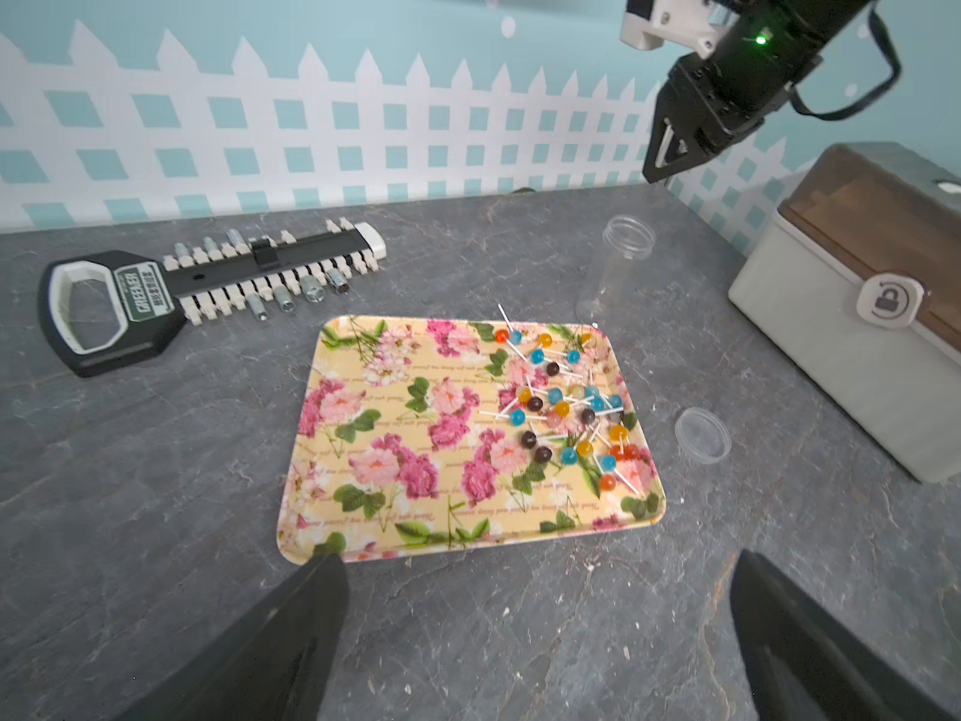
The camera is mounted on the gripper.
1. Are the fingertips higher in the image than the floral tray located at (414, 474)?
no
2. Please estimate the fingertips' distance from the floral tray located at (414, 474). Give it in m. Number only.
0.248
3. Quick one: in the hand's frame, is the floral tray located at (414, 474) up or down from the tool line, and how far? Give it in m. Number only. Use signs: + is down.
0.140
